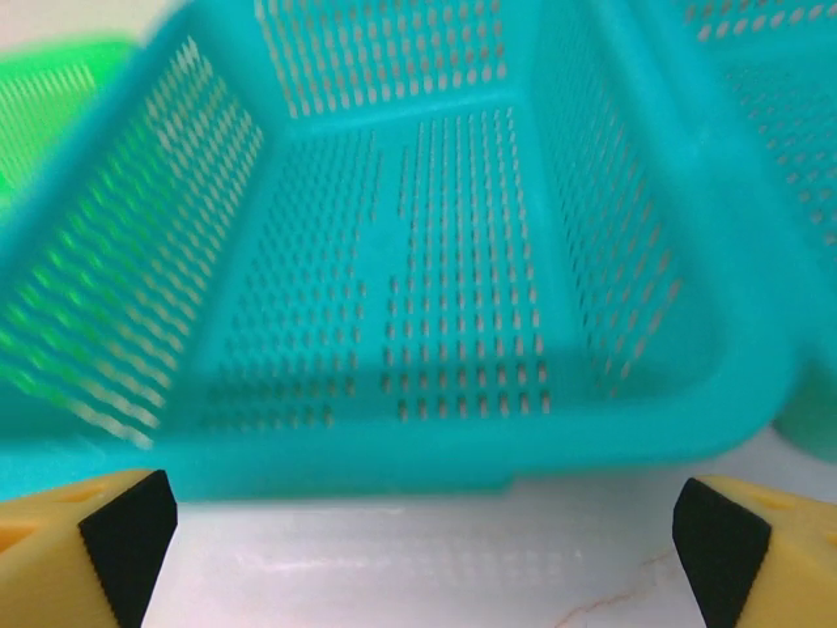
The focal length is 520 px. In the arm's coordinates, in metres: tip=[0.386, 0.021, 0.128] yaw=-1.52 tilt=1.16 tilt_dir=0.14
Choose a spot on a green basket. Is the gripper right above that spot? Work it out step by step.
Green basket: at (47, 81)
Going straight down, the gripper lands at: (488, 608)
Error right in the picture: about -0.290 m
Error up in the picture: about 0.337 m
Picture right, in the arm's axes = (cos(yaw), sin(yaw)) = (cos(-1.52), sin(-1.52)) = (0.051, -0.999)
Picture up, in the arm's axes = (-sin(yaw), cos(yaw)) = (0.999, 0.051)
Move = error right * picture right + error up * picture up = -0.290 * (0.051, -0.999) + 0.337 * (0.999, 0.051) = (0.322, 0.307) m
Goal = tip + move = (0.386, 0.021) + (0.322, 0.307) = (0.708, 0.328) m
Length of the move = sqrt(0.322^2 + 0.307^2) = 0.445 m
Lined up (within 0.02 m)? 0.445 >= 0.02, so no
